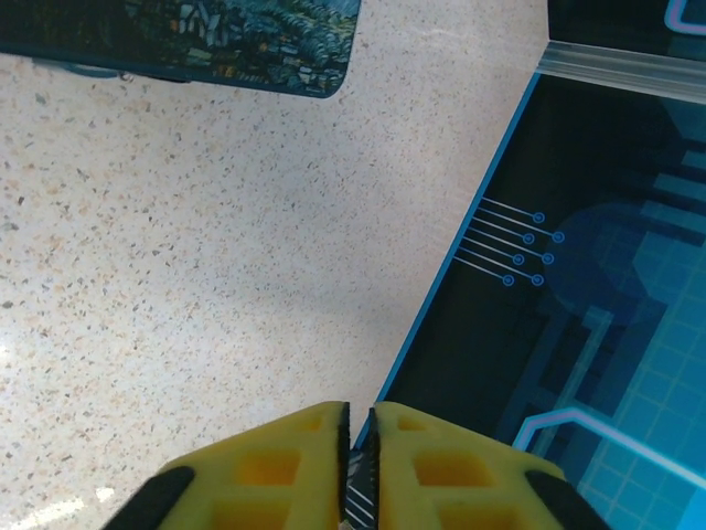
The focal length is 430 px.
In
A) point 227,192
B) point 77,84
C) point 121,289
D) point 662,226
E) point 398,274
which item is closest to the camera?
point 77,84

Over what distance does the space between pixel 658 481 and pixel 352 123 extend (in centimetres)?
60.1

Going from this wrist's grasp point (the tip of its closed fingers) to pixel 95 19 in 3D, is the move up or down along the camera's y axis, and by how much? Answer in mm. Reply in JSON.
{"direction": "up", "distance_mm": 97}

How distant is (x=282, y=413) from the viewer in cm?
43.5

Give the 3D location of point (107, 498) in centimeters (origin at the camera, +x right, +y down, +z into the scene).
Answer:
(-16.3, 15.6, 28.3)

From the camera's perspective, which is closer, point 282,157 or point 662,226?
point 282,157

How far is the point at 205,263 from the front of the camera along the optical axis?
273 millimetres

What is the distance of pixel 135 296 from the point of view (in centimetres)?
24.0

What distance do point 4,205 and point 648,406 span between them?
706mm

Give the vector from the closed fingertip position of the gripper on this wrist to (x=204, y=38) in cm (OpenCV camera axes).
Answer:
(-4.8, -10.5, 4.1)

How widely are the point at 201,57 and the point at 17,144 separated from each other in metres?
0.092

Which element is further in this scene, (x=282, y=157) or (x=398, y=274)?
(x=398, y=274)

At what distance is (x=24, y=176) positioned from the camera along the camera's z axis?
0.174m

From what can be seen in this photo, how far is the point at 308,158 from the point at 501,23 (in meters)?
0.335

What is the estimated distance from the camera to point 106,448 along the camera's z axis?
0.870 ft

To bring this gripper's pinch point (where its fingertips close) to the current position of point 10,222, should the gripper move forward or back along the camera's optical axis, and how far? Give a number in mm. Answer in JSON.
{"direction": "forward", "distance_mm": 84}

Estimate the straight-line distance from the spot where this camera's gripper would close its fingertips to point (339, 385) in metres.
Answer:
0.449

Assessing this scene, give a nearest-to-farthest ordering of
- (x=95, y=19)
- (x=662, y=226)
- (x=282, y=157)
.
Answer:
(x=95, y=19) < (x=282, y=157) < (x=662, y=226)

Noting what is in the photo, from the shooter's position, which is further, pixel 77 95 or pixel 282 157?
pixel 282 157

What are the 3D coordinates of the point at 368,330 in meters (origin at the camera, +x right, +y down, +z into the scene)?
(0.020, 0.082, 0.533)

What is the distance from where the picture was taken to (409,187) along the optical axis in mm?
466

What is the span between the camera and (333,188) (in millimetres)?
353

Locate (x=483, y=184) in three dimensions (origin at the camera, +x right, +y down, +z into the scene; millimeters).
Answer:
(216, -131, 707)

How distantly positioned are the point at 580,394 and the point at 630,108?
0.437m

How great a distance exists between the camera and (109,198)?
20.6 centimetres

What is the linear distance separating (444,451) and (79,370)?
9.02 inches

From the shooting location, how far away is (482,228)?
715 mm
